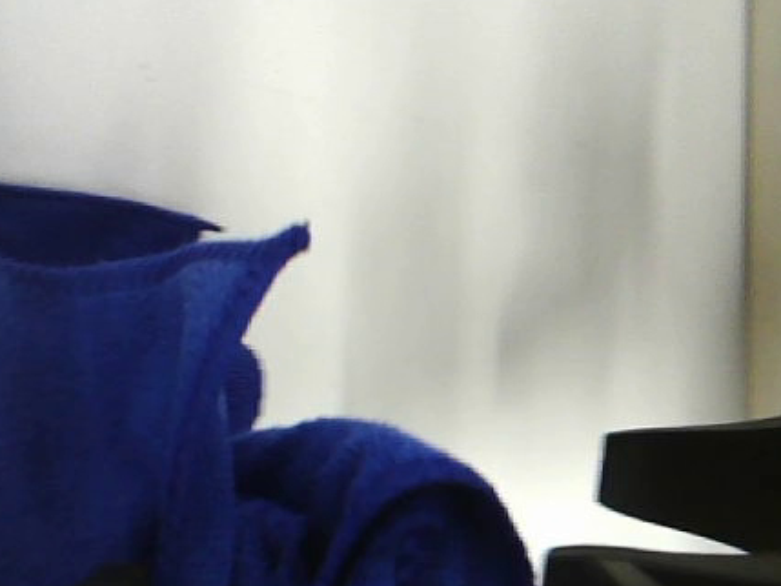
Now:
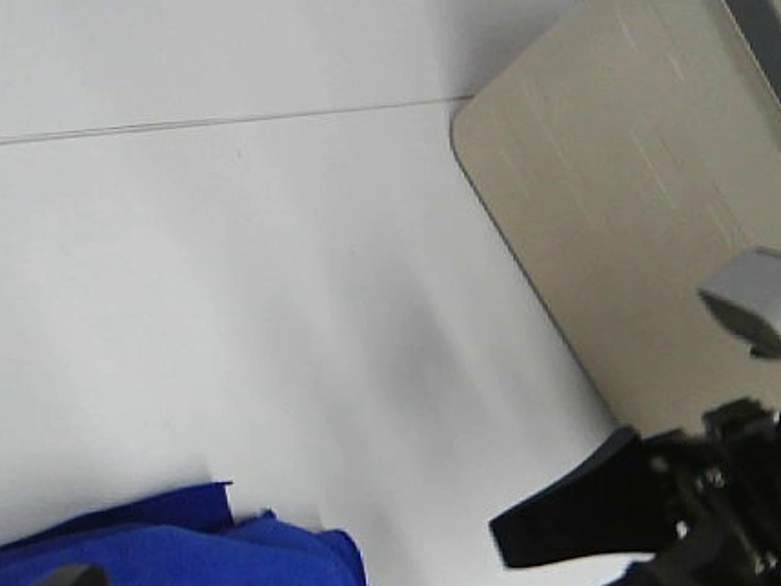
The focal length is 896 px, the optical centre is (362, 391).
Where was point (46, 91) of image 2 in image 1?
out of view
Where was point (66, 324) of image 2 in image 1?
out of view
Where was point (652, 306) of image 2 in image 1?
out of view
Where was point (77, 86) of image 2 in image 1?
out of view
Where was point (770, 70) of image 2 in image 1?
out of view
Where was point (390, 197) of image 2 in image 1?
out of view
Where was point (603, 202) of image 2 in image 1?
out of view
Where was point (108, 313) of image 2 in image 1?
out of view
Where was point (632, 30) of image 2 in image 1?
out of view
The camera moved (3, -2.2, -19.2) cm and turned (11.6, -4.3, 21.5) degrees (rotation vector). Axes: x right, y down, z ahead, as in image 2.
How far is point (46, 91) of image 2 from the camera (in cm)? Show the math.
Match in image 1: out of view, so can't triangulate
Estimated depth ≈ 41.7 cm
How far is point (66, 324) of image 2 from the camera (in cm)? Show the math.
Match in image 1: out of view, so can't triangulate
Estimated depth ≈ 39.4 cm
